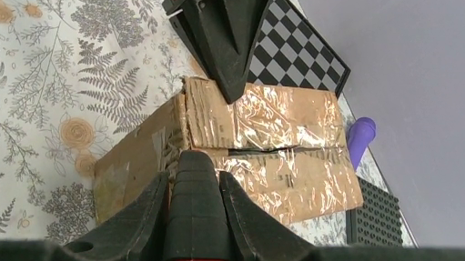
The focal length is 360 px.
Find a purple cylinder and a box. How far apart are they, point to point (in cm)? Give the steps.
Purple cylinder: pixel (362, 132), depth ≈ 68.8 cm
Box: pixel (279, 138), depth ≈ 27.6 cm
Gap in the image plane ≈ 25.6 cm
Depth gap = 68.8 - 27.6 = 41.2 cm
Straight-line distance = sqrt(gap in the image plane^2 + depth gap^2) = sqrt(25.6^2 + 41.2^2) = 48.5 cm
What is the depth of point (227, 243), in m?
0.086
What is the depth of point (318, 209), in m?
0.273
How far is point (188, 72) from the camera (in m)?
0.558
